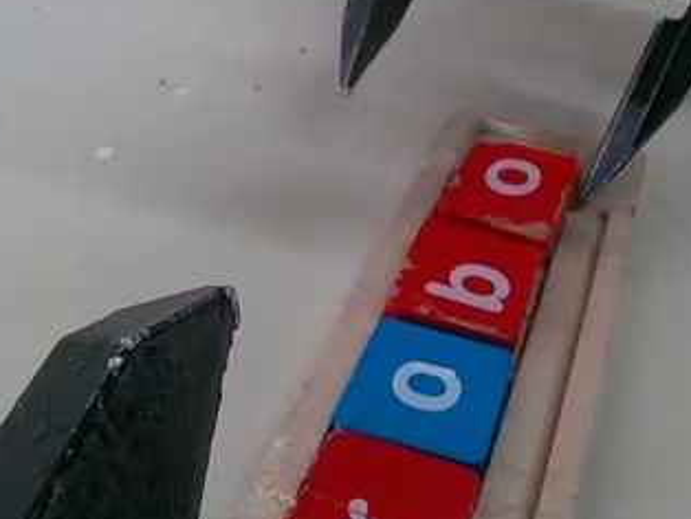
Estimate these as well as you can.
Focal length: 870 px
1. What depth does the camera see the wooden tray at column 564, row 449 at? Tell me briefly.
About 17.2 cm from the camera.
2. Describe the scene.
A wooden tray holding a row of red and blue tiles with white letters lies on a pale surface. The paint on some red tiles is chipped. Dark, pointed gripper fingers reach in from the edges of the view.
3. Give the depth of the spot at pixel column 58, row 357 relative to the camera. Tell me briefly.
7.6 cm, roughly.
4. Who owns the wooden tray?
I can't tell from the photo who owns it.
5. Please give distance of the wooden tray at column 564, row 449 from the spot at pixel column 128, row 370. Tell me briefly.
About 11.8 cm.
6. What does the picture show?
It shows dark gripper fingers around a wooden tray of red and blue letter tiles on a light surface.
